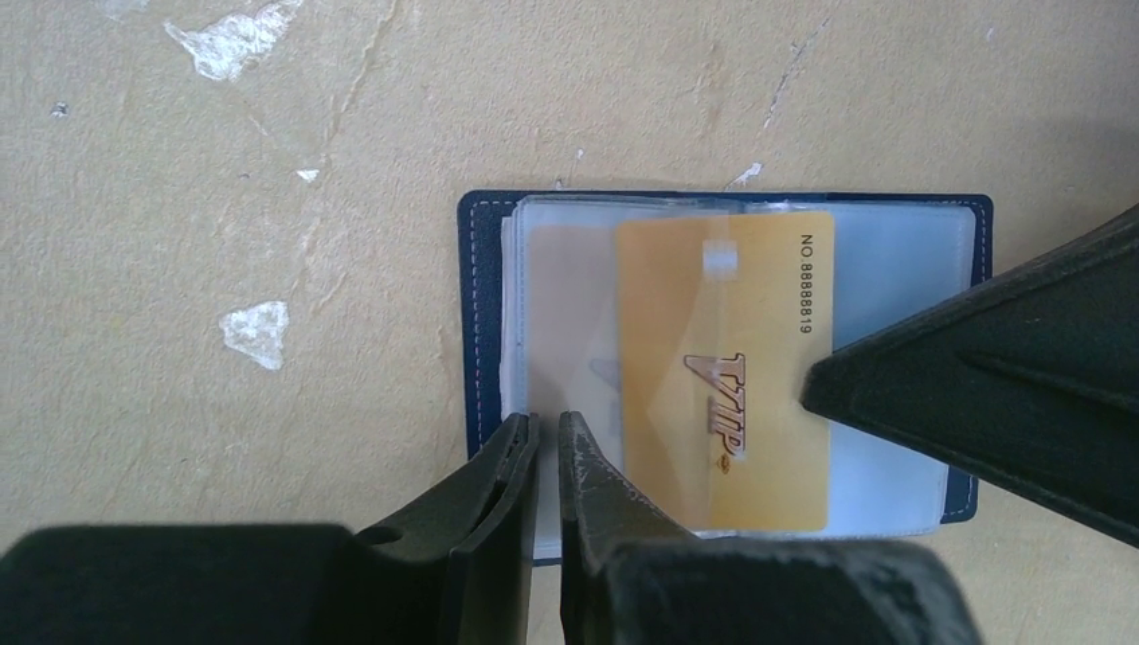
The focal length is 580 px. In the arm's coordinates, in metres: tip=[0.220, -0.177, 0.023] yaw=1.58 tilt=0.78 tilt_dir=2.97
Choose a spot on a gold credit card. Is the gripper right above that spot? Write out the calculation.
Gold credit card: at (725, 276)
Spot straight below the gripper: (542, 415)
Gap right in the image ≈ 0.045 m
Gap up in the image ≈ 0.039 m
Image right, in the arm's axes = (cos(yaw), sin(yaw)) = (cos(1.58), sin(1.58)) = (-0.009, 1.000)
Image up, in the arm's axes = (-sin(yaw), cos(yaw)) = (-1.000, -0.009)
Move = gap right · image right + gap up · image up = 0.045 · (-0.009, 1.000) + 0.039 · (-1.000, -0.009) = (-0.039, 0.045) m
Target = tip + move = (0.220, -0.177) + (-0.039, 0.045) = (0.181, -0.132) m
Length of the move = √((-0.039)² + 0.045²) = 0.060 m
Lined up (within 0.02 m)? 0.060 ≥ 0.02, so no
